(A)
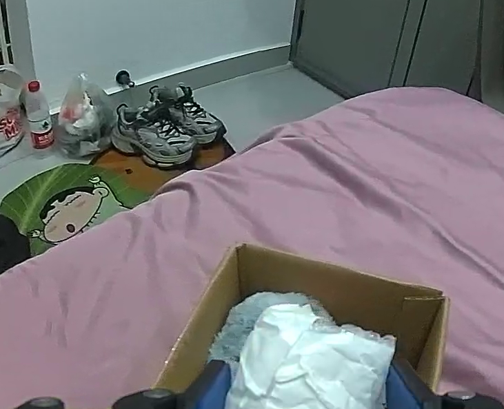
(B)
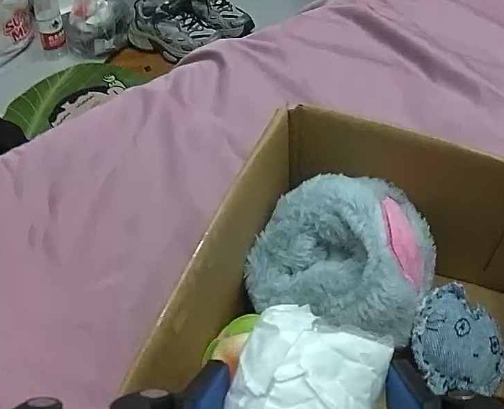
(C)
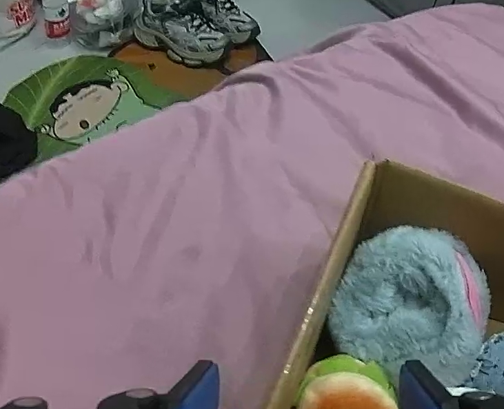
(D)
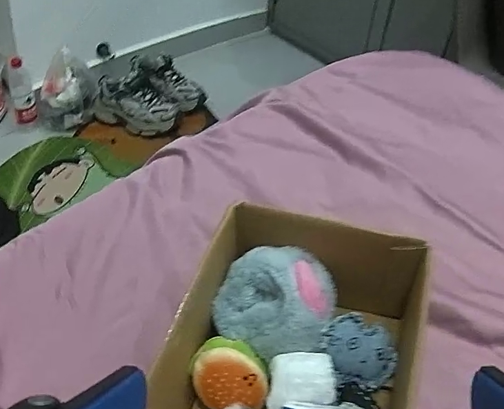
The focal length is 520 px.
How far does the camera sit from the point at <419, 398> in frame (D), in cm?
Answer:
34.9 cm
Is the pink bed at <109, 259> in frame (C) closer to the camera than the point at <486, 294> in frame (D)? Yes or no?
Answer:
yes
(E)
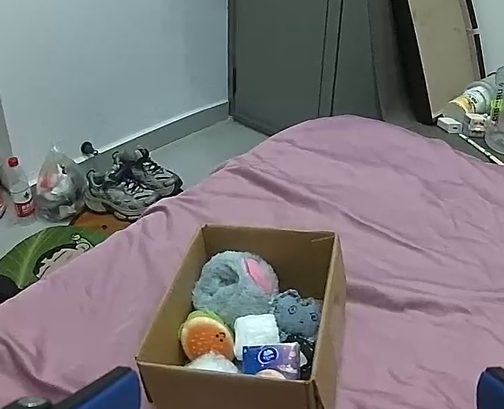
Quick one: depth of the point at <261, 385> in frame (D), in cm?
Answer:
32.6 cm
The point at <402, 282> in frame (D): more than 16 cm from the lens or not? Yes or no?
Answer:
yes
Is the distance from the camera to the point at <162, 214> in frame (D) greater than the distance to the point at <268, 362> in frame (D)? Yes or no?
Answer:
yes
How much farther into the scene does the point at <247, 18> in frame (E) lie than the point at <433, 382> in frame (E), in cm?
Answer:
132.9 cm
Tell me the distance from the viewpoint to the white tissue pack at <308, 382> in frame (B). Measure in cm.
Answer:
12.9 cm
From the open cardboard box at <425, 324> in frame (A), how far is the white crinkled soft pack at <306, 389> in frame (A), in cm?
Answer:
22.2 cm
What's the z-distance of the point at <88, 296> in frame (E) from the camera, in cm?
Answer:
58.3 cm
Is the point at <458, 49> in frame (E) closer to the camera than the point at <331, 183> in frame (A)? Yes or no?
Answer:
no
